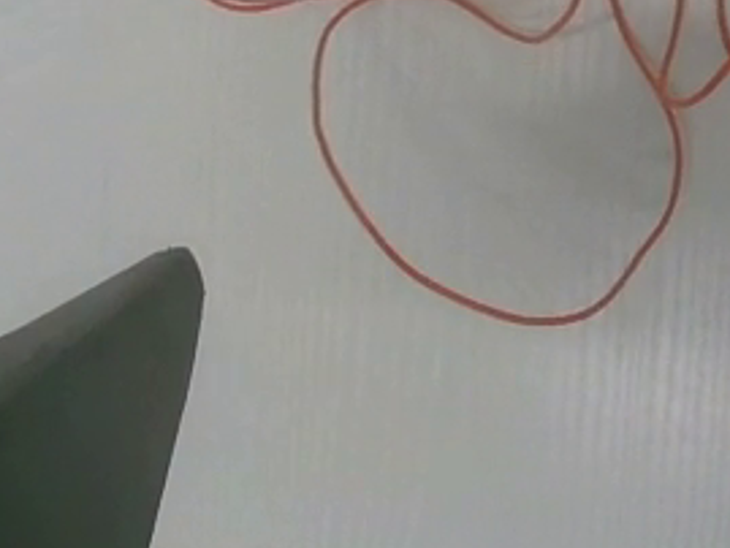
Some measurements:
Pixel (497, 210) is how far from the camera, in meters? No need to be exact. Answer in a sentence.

The range from the camera to pixel (497, 210) is 0.30 m.

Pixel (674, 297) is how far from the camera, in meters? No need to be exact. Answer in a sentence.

The range from the camera to pixel (674, 297) is 0.28 m.

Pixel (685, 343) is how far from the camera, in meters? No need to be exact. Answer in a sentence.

The range from the camera to pixel (685, 343) is 0.29 m.

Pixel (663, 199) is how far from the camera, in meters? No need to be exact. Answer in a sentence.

The range from the camera to pixel (663, 199) is 0.28 m.

